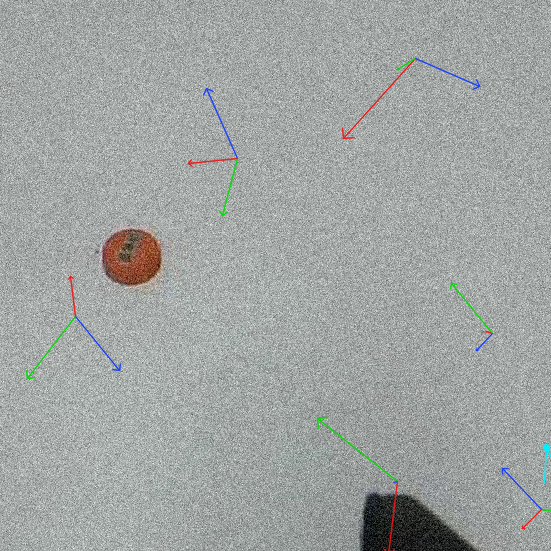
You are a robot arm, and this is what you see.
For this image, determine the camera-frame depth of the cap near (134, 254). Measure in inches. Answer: 17.5 in
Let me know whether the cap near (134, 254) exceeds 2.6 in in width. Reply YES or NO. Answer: NO
